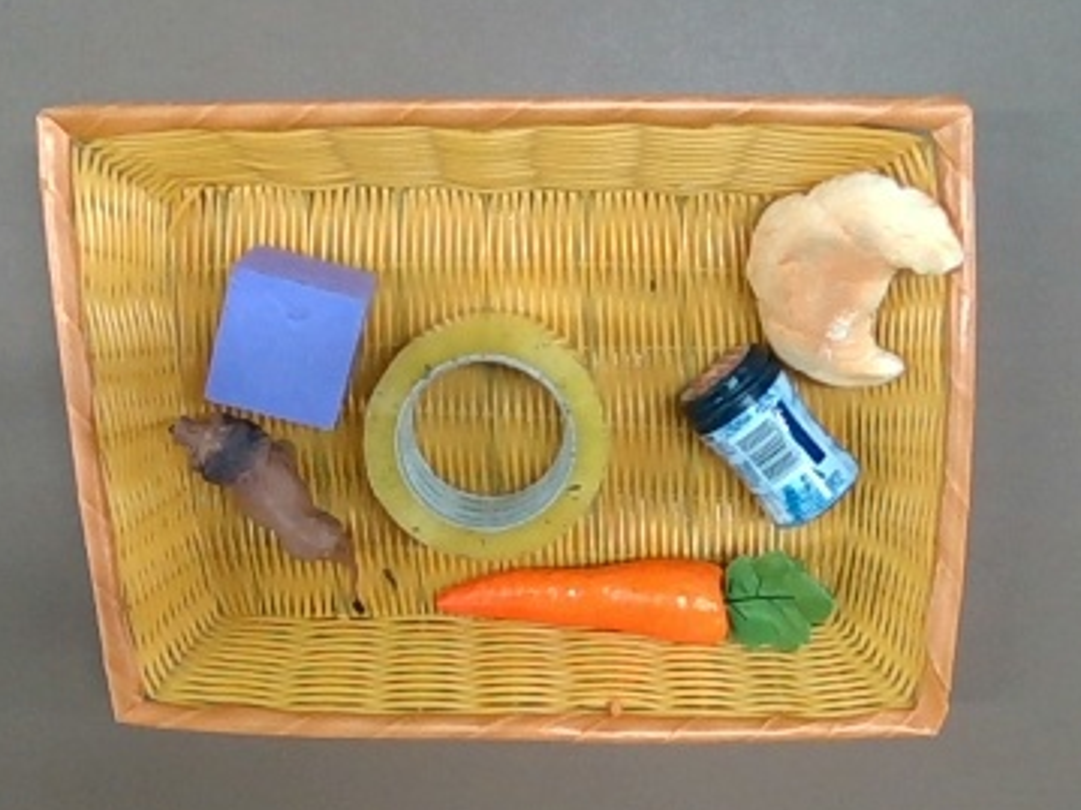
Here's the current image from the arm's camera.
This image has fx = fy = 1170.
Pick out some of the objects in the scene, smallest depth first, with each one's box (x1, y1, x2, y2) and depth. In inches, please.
- purple block: [205, 247, 376, 431]; 19.6 in
- croissant: [747, 172, 964, 385]; 19.6 in
- brown toy animal: [172, 413, 358, 596]; 20.6 in
- blue jar: [681, 346, 858, 527]; 20.7 in
- yellow tape roll: [364, 313, 611, 557]; 21.1 in
- yellow wicker basket: [39, 99, 976, 741]; 21.7 in
- orange toy carrot: [437, 551, 834, 647]; 21.7 in

